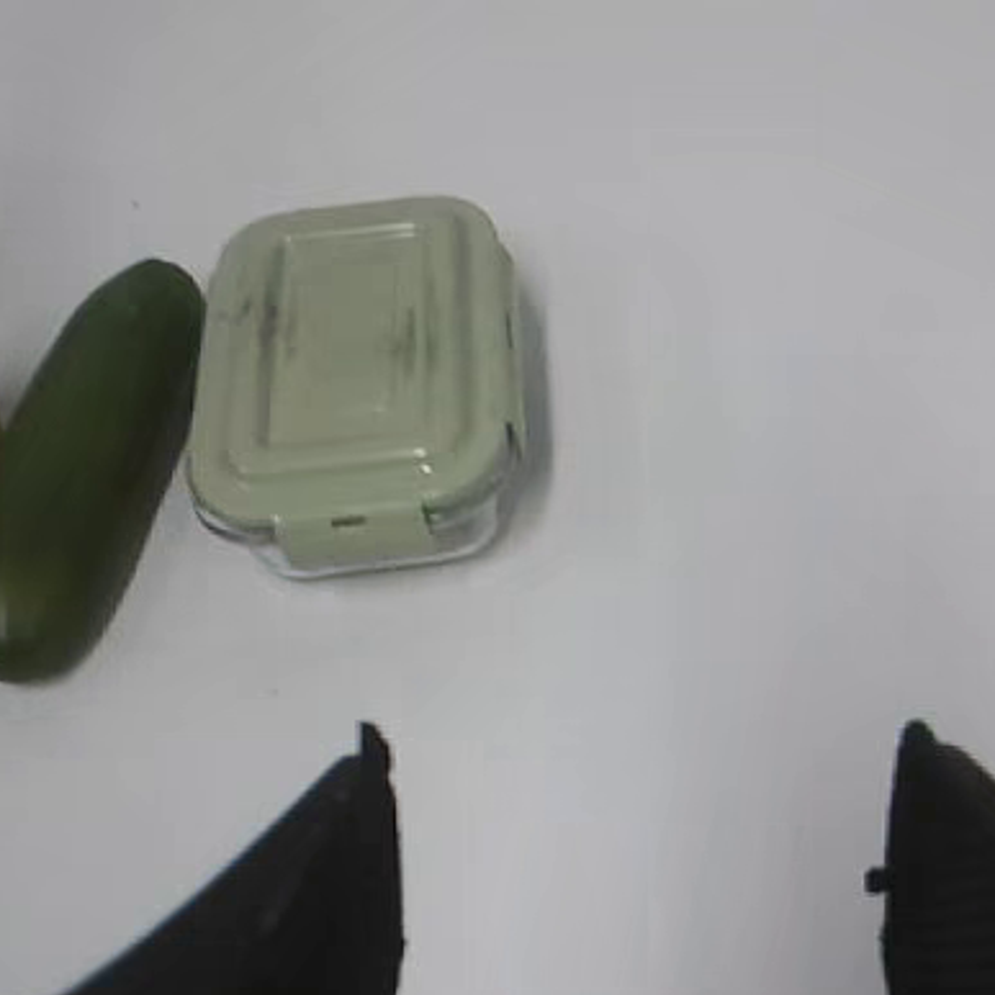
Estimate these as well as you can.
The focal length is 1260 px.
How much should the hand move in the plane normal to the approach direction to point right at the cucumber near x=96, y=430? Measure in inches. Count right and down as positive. (-7.2, 2.5)
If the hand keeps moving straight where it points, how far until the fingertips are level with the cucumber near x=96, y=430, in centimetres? 32.4
